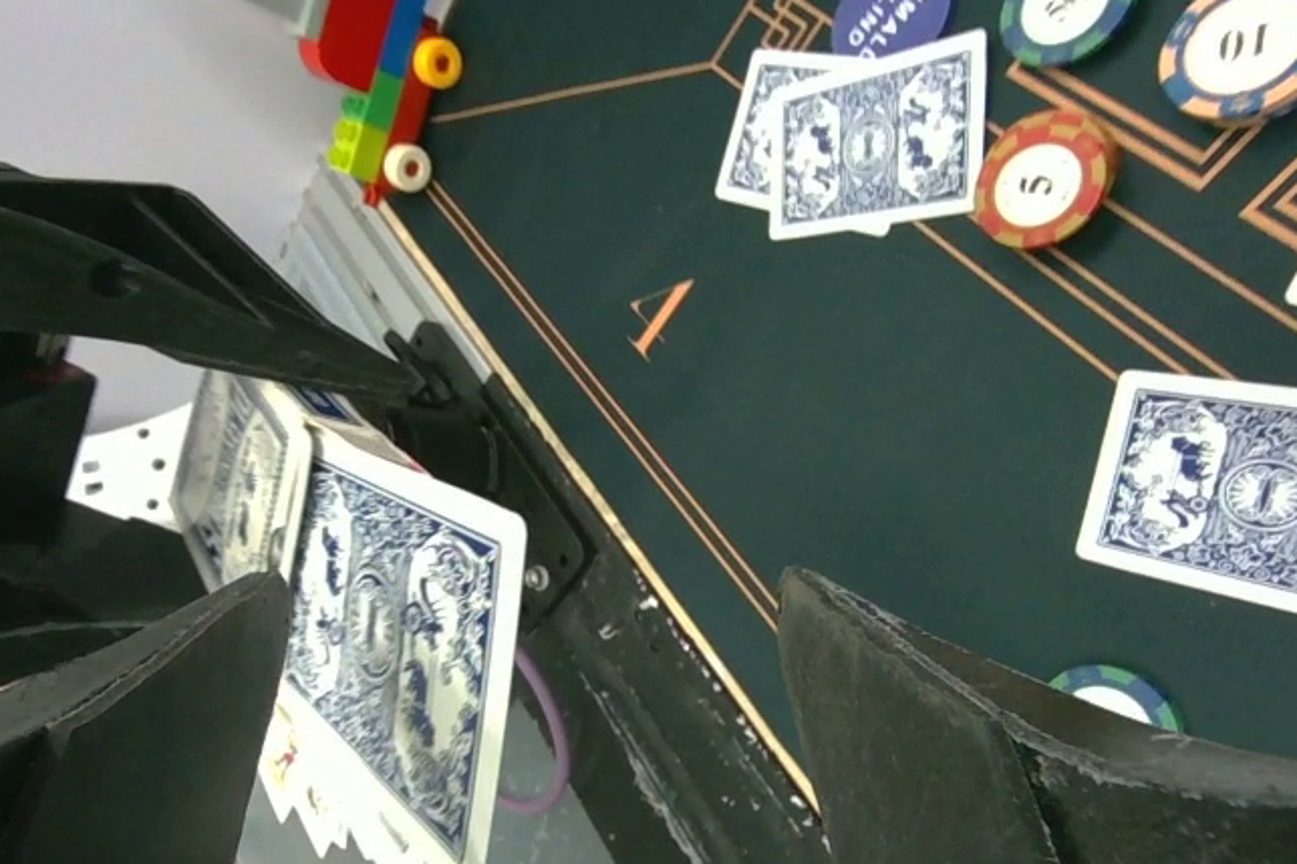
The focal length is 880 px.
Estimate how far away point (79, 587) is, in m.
0.206
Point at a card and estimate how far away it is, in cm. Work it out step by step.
Pixel: (1231, 480)
Endpoints: (1222, 593), (1272, 388)
Apparent size = √((1272 - 1222)² + (593 - 388)²) = 211 px
True size ≈ 6.2 cm
Distance from the camera = focal length × true size / apparent size = 880 × 6.2 / 211 = 25.9 cm
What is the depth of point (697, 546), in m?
0.404
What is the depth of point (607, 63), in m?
0.447
